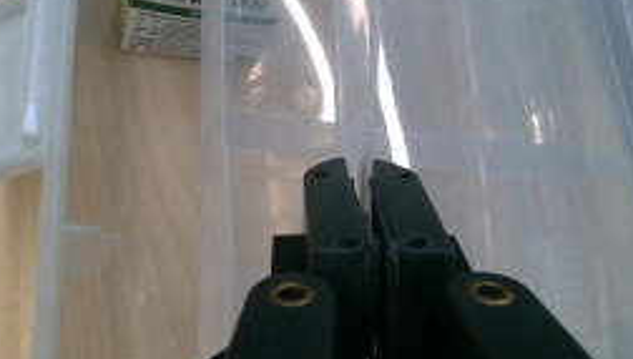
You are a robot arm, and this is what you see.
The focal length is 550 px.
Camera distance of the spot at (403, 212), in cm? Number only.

9.0

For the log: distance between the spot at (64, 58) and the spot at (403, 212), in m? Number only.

0.133

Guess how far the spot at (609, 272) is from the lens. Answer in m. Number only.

0.208

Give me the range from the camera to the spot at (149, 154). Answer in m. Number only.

0.277

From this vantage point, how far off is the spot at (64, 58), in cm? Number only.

17.2

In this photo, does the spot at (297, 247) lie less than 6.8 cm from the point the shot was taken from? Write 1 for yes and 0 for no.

0

